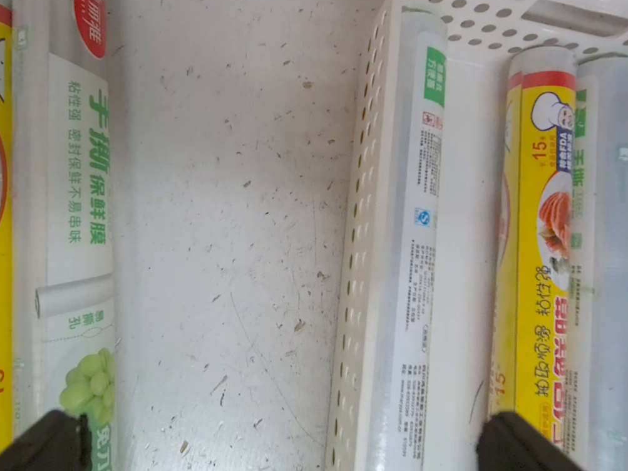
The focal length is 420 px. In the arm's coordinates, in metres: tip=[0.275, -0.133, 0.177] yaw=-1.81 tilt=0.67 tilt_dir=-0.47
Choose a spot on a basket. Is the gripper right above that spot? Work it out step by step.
Basket: pixel (512, 2)
Where the gripper would land: (233, 332)
Gap right in the picture ~ 0.156 m
Gap up in the picture ~ 0.181 m
Picture right, in the arm's axes = (cos(yaw), sin(yaw)) = (cos(-1.81), sin(-1.81)) = (-0.237, -0.972)
Picture up, in the arm's axes = (-sin(yaw), cos(yaw)) = (0.972, -0.237)
Move = gap right * picture right + gap up * picture up = 0.156 * (-0.237, -0.972) + 0.181 * (0.972, -0.237) = (0.139, -0.195) m
Goal = tip + move = (0.275, -0.133) + (0.139, -0.195) = (0.414, -0.328) m
Length of the move = sqrt(0.139**2 + (-0.195)**2) = 0.239 m
Lined up (within 0.02 m)? 0.239 >= 0.02, so no
